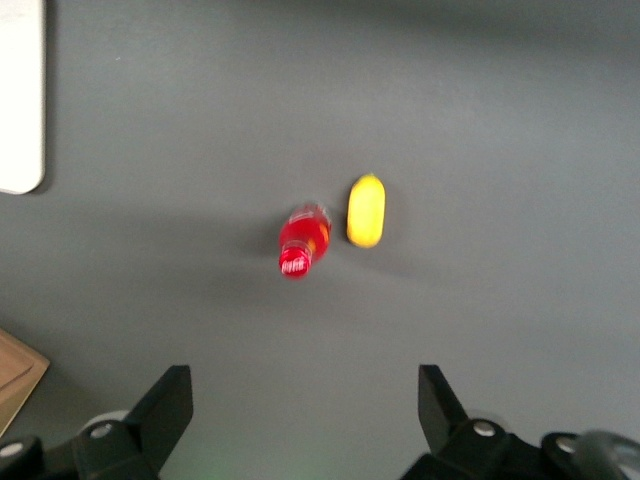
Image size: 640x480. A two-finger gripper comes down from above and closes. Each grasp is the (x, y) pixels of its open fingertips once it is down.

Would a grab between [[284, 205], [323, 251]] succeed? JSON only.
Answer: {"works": false, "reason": "slips"}

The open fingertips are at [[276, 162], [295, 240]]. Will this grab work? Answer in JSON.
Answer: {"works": false, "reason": "finger_hits_object"}

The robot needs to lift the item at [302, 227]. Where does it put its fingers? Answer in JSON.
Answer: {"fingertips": [[262, 232], [336, 259]]}

